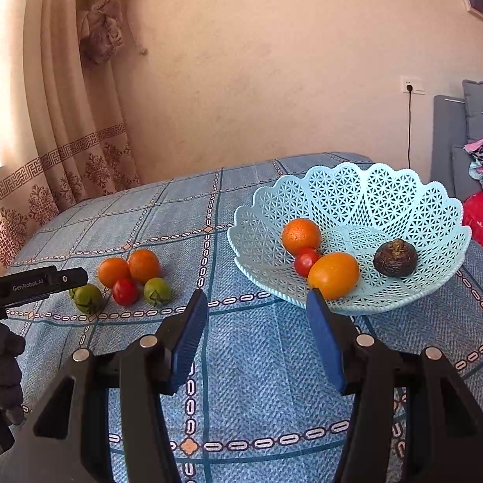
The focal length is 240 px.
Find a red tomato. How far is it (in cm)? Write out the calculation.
Pixel: (306, 262)
Opposite edges: (297, 273), (313, 248)
Size in pixels = √((313 − 297)² + (273 − 248)²) = 30 px
Real size ≈ 2.6 cm
Distance = focal length × real size / size in pixels = 240 × 2.6 / 30 = 20.8 cm
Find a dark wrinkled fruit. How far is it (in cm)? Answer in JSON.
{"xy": [394, 258], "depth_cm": 17.6}
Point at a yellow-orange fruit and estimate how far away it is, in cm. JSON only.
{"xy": [333, 275], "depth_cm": 17.6}
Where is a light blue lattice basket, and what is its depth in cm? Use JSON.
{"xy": [376, 186], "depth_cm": 26.5}
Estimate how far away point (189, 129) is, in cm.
107.9
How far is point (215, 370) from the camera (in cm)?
15.8
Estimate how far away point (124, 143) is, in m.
1.02
